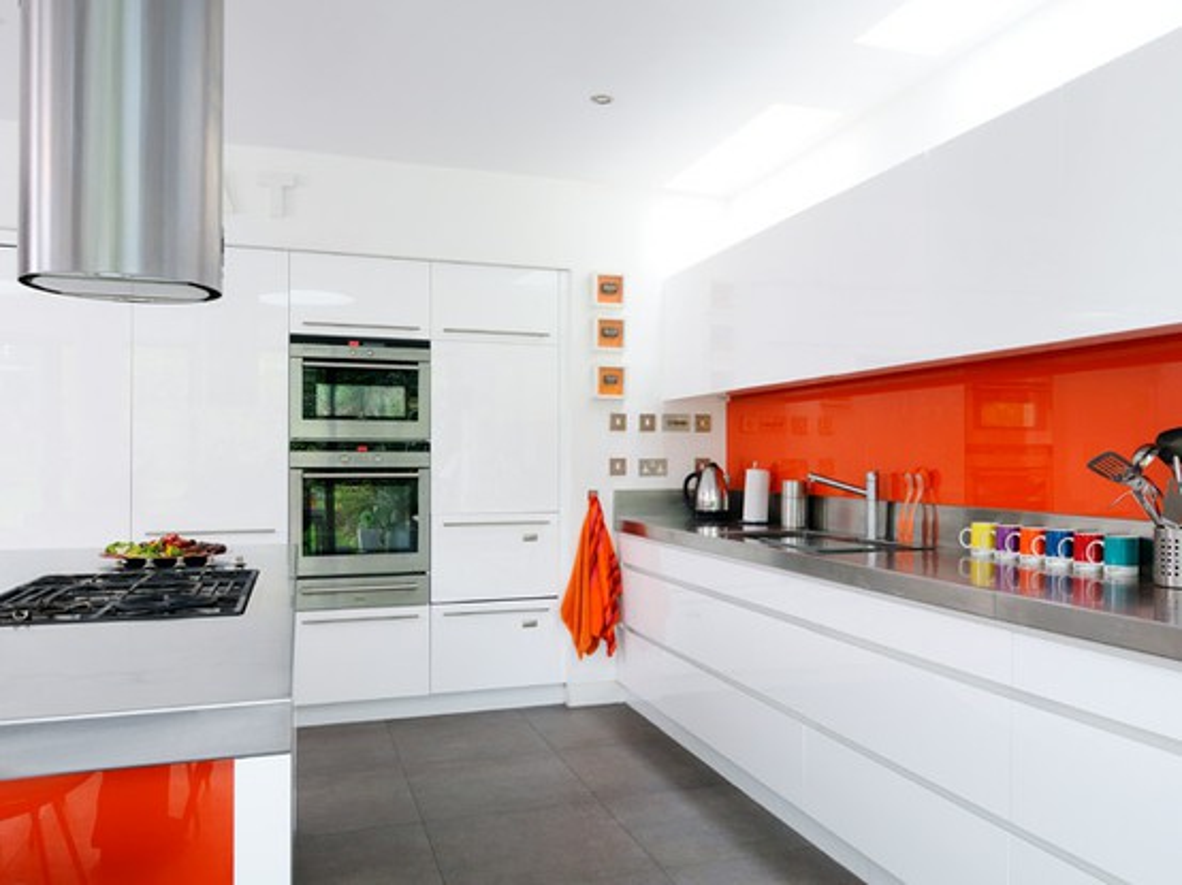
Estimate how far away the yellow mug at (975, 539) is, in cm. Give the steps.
Opposite edges: (958, 537), (995, 537)
Actual span: about 11.2 cm
Span in pixels = 995 - 958 = 37 px
Focal length: about 900 px
Distance from the camera = focal length * actual span / span in pixels = 900 * 11.2 / 37 = 272.4 cm
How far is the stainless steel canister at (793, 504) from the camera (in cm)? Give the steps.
Opposite edges: (793, 478), (793, 531)
Actual span: about 22.4 cm
Span in pixels = 531 - 478 = 53 px
Distance from the camera = focal length * actual span / span in pixels = 900 * 22.4 / 53 = 380.4 cm
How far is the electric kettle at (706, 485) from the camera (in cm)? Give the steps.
Opposite edges: (707, 459), (707, 519)
Actual span: about 27.7 cm
Span in pixels = 519 - 459 = 60 px
Distance from the camera = focal length * actual span / span in pixels = 900 * 27.7 / 60 = 415.5 cm
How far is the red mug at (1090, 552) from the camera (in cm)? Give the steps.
Opposite edges: (1087, 532), (1087, 572)
Actual span: about 10.2 cm
Span in pixels = 572 - 532 = 40 px
Distance from the camera = focal length * actual span / span in pixels = 900 * 10.2 / 40 = 229.5 cm
